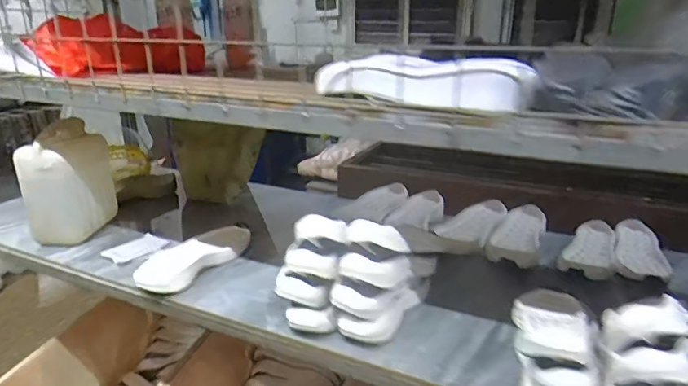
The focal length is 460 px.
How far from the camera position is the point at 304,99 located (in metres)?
0.62

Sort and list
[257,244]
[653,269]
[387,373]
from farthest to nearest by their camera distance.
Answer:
[257,244] > [653,269] > [387,373]

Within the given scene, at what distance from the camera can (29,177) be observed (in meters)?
1.01

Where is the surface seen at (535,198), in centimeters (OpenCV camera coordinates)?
(75.9, 2.1, 183.1)

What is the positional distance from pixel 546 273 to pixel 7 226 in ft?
4.26

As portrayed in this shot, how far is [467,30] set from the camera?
511 millimetres

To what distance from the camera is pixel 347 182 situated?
7.164 feet

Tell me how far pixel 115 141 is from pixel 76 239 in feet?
2.23

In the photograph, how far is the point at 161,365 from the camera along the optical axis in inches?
68.57

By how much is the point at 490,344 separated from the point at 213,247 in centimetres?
59.9

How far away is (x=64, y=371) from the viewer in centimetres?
145.0

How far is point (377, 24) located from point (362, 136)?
13.9cm

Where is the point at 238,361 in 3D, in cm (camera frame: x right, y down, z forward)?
(-34.3, 54.7, 150.4)

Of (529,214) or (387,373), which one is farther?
(529,214)

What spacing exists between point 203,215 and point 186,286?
541mm

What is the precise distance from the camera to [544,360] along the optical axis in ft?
1.90

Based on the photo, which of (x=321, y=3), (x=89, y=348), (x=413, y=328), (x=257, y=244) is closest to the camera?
(x=321, y=3)

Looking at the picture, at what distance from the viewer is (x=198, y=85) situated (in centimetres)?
69.9

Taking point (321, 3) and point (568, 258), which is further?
point (568, 258)

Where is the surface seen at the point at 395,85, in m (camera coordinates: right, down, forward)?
(0.064, -0.134, 0.574)

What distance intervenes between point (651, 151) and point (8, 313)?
110.53 inches

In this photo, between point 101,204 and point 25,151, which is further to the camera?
point 101,204

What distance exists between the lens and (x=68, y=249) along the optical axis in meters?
1.09
